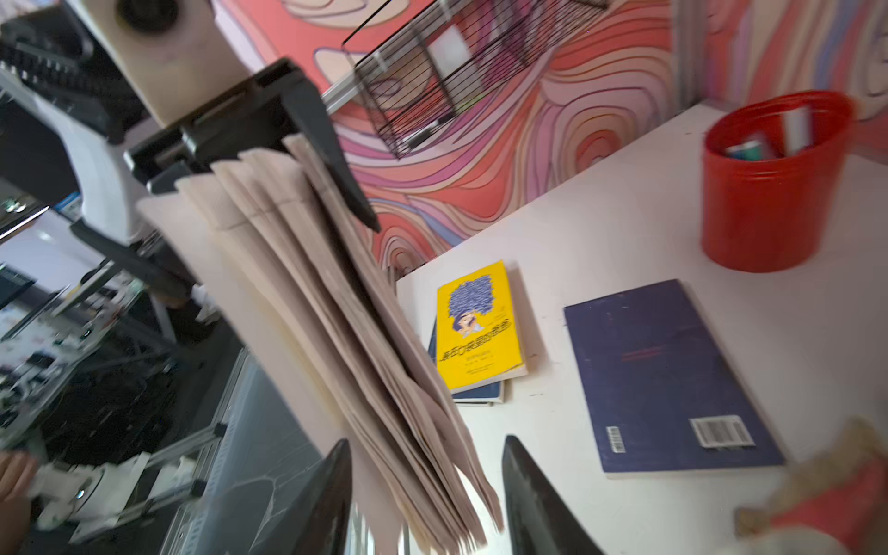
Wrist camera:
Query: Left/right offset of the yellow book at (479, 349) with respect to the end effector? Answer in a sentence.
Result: The side-to-side move that centers the gripper on the yellow book at (479, 349) is 74 millimetres to the right.
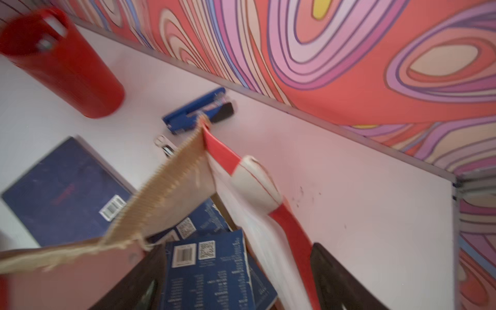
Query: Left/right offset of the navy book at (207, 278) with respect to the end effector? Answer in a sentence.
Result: The side-to-side move that centers the gripper on the navy book at (207, 278) is 47 millimetres to the left.
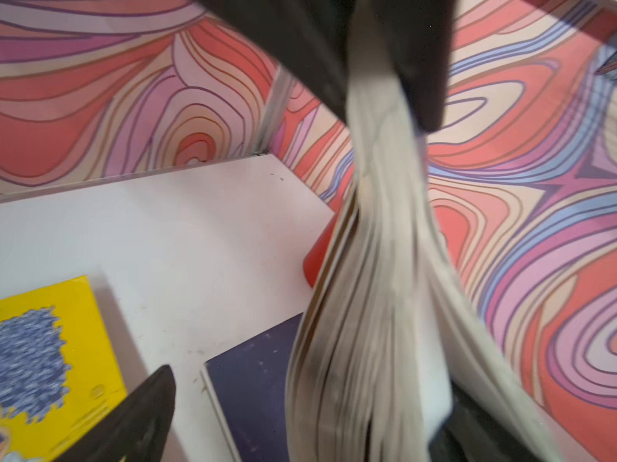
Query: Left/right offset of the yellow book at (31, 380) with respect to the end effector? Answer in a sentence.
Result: The side-to-side move that centers the gripper on the yellow book at (31, 380) is 200 millimetres to the left.
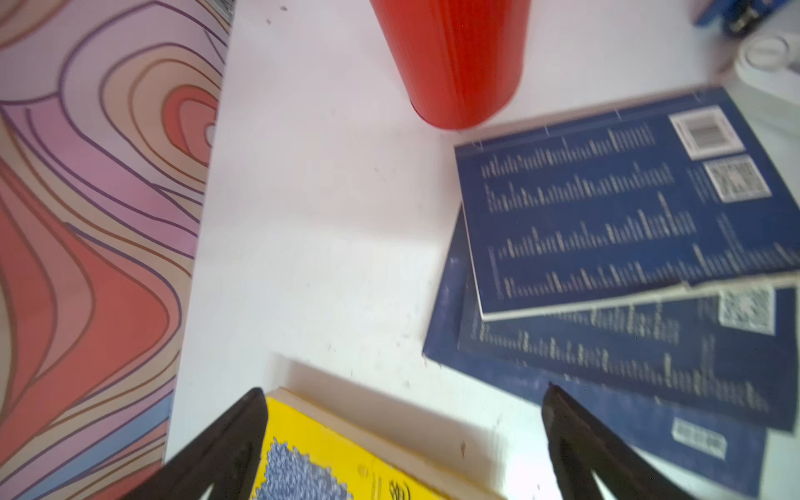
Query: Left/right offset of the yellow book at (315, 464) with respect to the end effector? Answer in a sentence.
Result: The side-to-side move that centers the gripper on the yellow book at (315, 464) is 68 millimetres to the left.
